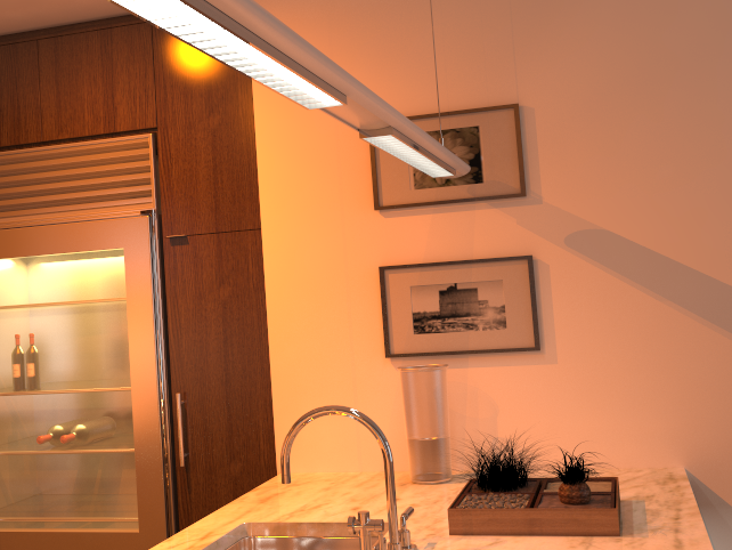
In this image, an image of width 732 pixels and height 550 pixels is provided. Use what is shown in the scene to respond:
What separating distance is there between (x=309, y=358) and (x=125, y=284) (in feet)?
2.42

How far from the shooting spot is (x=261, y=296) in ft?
11.5

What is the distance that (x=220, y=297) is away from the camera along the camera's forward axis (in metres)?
3.54

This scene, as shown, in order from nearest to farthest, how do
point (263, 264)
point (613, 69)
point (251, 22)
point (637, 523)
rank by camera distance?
1. point (251, 22)
2. point (637, 523)
3. point (613, 69)
4. point (263, 264)

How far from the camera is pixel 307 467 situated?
342 centimetres

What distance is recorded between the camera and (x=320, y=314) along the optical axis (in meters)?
3.41

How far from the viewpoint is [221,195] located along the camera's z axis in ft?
11.6

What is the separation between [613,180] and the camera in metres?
3.19

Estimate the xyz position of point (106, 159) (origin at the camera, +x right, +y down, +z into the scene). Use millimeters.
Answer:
(-954, -425, 3651)

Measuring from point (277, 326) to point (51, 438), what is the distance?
0.99 m

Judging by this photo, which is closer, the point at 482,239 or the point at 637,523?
the point at 637,523

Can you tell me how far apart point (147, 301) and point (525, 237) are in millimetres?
1341

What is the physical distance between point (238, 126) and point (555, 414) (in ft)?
4.73

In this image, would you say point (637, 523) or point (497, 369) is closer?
point (637, 523)

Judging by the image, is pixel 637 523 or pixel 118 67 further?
pixel 118 67

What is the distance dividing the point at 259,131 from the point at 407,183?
22.0 inches

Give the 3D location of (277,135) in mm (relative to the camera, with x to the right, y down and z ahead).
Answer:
(-304, -481, 3449)

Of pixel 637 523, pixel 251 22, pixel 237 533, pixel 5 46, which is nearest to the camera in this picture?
pixel 251 22

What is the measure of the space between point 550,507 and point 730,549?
977 millimetres

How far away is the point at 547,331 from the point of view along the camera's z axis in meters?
3.24

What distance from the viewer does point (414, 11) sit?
3.34m

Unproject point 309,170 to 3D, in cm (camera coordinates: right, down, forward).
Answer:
(-19, -36, 342)

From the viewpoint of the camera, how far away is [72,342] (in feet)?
12.1
